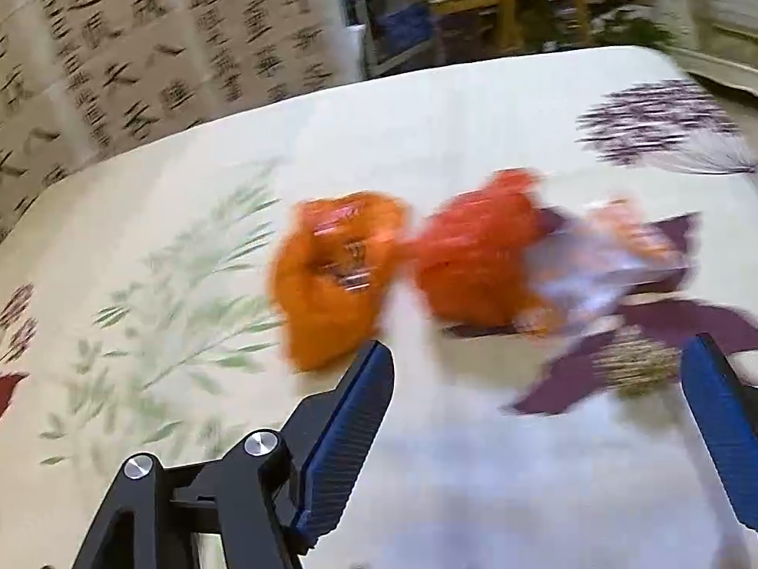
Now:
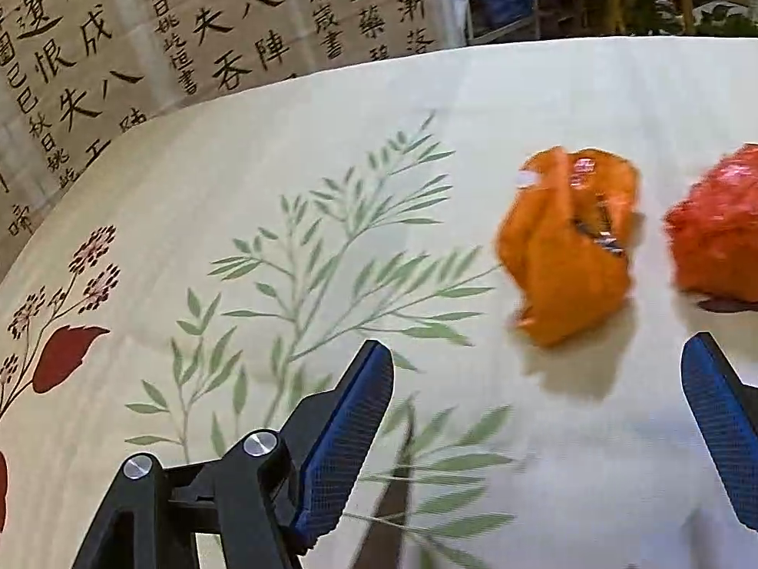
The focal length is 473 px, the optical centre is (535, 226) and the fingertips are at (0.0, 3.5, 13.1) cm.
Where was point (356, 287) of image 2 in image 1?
[190, 327]
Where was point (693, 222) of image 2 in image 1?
[419, 256]
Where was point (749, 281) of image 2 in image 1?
[481, 307]
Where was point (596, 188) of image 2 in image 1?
[353, 230]
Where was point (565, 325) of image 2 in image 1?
[313, 353]
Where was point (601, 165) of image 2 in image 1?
[364, 207]
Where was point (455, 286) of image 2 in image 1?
[259, 322]
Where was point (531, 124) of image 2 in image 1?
[349, 167]
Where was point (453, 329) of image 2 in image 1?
[252, 358]
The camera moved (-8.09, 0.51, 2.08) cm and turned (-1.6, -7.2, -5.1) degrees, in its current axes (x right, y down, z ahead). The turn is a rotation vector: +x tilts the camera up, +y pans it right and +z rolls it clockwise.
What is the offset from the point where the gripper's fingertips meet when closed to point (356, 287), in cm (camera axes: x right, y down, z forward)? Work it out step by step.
Match in image 1: (190, 327)
Lens distortion: too large to triangulate
Depth ≈ 20.0 cm
Right of the camera ≈ -8.0 cm
Down from the camera ≈ 2.7 cm
From the fingertips = (right, down, depth) − fingertips = (-8.0, 2.7, 20.0) − (0.0, 3.5, 13.1) = (-8.0, -0.8, 6.9) cm
Is that point where the fingertips would close? no
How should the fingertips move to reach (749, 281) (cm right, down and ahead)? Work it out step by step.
Match in image 1: (481, 307)
Lens distortion: too large to triangulate
Depth ≈ 16.4 cm
Right of the camera ≈ 8.0 cm
Down from the camera ≈ 2.1 cm
From the fingertips = (right, down, depth) − fingertips = (8.0, 2.1, 16.4) − (0.0, 3.5, 13.1) = (8.0, -1.4, 3.3) cm
Is that point where the fingertips would close? no
